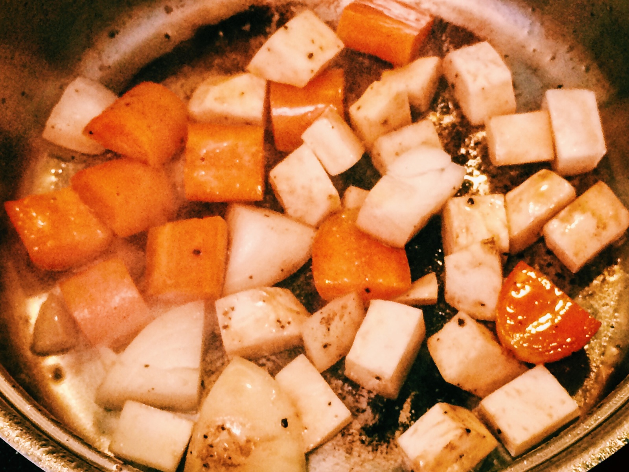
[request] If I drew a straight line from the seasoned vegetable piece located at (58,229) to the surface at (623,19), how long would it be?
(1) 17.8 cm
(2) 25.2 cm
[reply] (1) 17.8 cm
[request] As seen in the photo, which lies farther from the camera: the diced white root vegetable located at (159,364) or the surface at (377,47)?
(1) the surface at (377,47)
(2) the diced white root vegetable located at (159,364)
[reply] (1) the surface at (377,47)
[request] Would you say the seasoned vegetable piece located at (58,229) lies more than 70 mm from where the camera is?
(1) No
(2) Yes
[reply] (2) Yes
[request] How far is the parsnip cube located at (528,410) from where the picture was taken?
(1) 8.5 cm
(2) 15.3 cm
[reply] (2) 15.3 cm
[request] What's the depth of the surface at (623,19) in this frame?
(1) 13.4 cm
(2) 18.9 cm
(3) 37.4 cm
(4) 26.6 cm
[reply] (2) 18.9 cm
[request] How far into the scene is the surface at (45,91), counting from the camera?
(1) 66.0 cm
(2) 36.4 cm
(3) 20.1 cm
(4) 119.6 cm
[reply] (3) 20.1 cm
